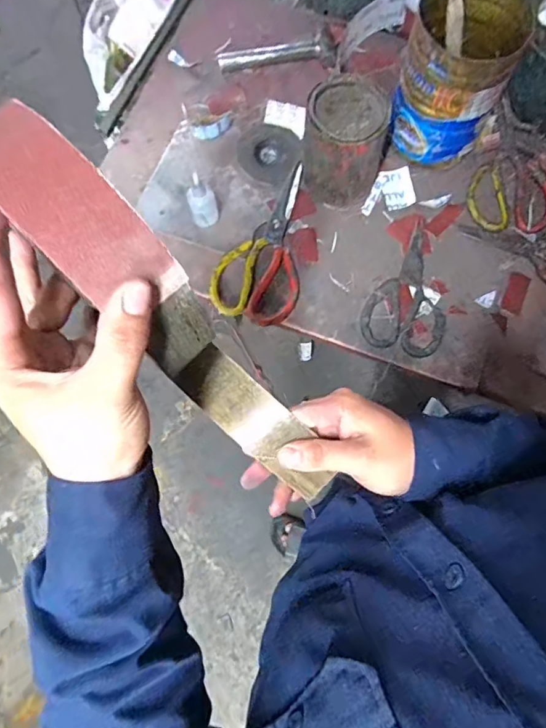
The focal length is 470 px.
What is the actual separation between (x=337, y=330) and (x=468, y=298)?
17.4 cm

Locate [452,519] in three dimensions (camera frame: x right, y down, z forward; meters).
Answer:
(0.118, 0.102, 0.305)

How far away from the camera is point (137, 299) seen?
21.9 centimetres

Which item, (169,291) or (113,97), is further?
(113,97)

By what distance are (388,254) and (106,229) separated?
0.458m

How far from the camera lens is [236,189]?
63.6 cm

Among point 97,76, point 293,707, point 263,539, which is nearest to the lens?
point 293,707

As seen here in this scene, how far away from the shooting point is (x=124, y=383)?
0.225 metres

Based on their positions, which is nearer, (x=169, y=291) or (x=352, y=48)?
(x=169, y=291)

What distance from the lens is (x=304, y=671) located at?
0.935 ft

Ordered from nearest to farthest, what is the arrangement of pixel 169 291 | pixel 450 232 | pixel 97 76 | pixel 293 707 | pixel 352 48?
1. pixel 169 291
2. pixel 293 707
3. pixel 450 232
4. pixel 352 48
5. pixel 97 76

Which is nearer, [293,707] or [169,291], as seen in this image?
[169,291]

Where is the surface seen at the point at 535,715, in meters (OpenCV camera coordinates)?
(0.104, 0.139, 0.181)

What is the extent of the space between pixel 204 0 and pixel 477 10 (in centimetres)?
44.5

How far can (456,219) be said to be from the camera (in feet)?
2.036

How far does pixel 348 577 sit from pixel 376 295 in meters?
0.347

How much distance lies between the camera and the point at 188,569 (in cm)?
139.0

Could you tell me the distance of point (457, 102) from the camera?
1.731ft

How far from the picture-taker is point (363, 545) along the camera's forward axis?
1.211 ft

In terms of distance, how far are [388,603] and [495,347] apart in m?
0.392

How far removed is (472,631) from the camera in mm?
230

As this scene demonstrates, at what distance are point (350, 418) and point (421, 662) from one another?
15.7 centimetres

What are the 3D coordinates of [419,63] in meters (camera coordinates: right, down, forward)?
(0.162, -0.332, 0.515)
